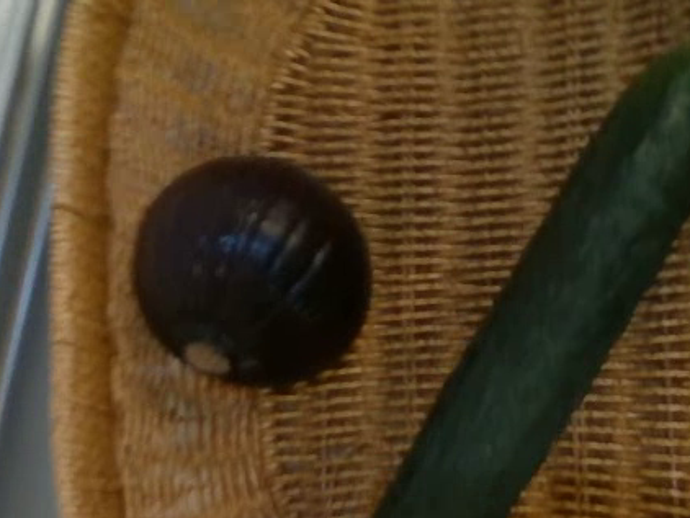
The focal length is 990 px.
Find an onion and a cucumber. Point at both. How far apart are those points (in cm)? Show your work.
Onion: pixel (252, 268), depth ≈ 30.5 cm
Cucumber: pixel (528, 360), depth ≈ 29.3 cm
Gap across the image ≈ 8.8 cm
Depth gap = 30.5 - 29.3 = 1.2 cm
Distance = sqrt(gap across the image^2 + depth gap^2) = sqrt(8.8^2 + 1.2^2) = 8.9 cm
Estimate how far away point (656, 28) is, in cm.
33.8
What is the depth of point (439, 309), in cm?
35.7
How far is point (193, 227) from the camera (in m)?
0.308
